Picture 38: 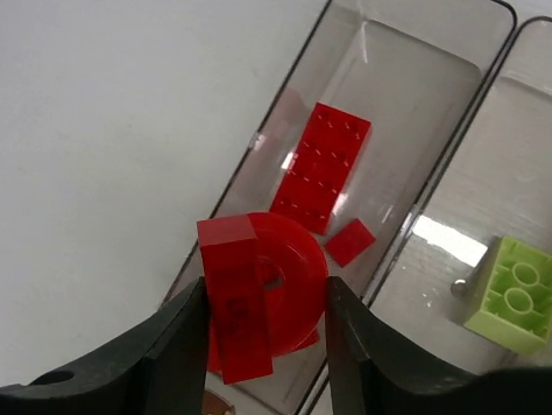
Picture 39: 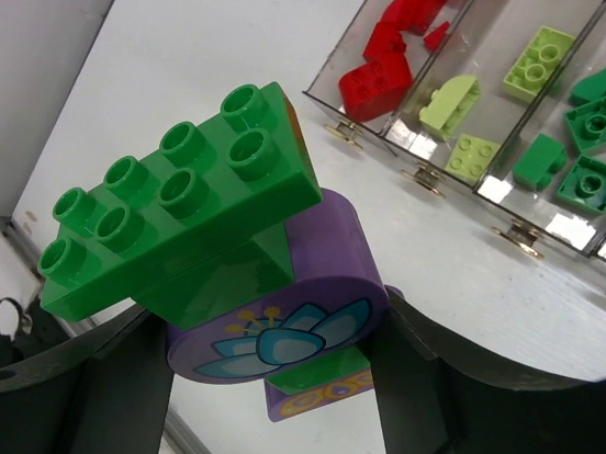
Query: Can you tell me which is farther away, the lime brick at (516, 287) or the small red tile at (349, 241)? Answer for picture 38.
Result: the small red tile
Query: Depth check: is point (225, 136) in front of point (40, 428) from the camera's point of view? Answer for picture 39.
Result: no
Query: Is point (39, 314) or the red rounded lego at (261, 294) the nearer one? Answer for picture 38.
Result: the red rounded lego at (261, 294)
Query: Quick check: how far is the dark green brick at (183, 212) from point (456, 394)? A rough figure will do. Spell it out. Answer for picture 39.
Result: five centimetres
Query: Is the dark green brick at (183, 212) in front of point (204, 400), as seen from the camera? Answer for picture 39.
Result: yes
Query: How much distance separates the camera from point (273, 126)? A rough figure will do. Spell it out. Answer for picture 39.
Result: nine centimetres
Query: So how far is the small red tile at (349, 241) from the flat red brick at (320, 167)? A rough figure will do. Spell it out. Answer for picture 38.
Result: four centimetres
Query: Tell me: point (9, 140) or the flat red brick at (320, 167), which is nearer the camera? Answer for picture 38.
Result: the flat red brick at (320, 167)
